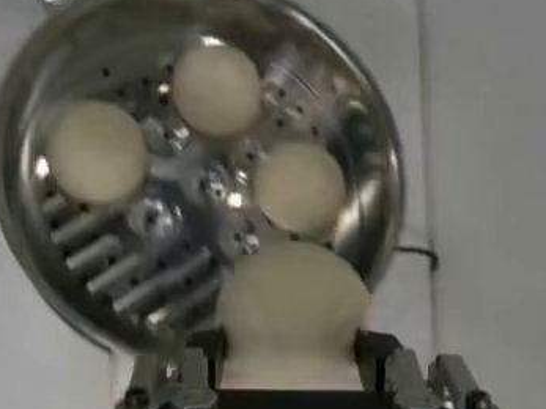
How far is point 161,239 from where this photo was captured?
399 millimetres

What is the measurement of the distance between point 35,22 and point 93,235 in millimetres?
335

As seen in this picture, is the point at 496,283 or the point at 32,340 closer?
the point at 32,340

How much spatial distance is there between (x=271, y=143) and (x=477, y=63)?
320 mm

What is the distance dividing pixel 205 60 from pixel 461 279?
1.233 feet

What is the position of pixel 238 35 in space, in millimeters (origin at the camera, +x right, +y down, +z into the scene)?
(-30, -145, 446)

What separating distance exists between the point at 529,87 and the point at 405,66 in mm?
216

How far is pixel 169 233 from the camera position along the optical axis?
0.403 m

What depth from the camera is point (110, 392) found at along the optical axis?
0.484m

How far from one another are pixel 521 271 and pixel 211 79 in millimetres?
345

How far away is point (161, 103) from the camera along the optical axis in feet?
1.435

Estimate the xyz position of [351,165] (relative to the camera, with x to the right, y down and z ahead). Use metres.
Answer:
(0.063, -0.031, 0.419)

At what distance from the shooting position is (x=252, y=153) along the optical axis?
17.54 inches

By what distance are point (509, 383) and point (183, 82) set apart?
1.340 ft

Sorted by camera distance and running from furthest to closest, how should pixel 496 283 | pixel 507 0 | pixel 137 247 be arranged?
pixel 507 0 > pixel 496 283 > pixel 137 247

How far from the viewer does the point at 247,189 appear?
434mm

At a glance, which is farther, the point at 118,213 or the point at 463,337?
the point at 463,337

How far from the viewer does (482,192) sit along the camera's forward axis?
579 millimetres

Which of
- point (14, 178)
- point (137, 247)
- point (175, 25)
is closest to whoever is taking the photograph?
point (14, 178)

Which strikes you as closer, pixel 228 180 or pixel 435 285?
pixel 228 180

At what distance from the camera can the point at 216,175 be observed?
1.410 ft

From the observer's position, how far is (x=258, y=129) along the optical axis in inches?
17.90

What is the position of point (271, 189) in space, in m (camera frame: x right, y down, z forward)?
(-0.002, -0.012, 0.408)
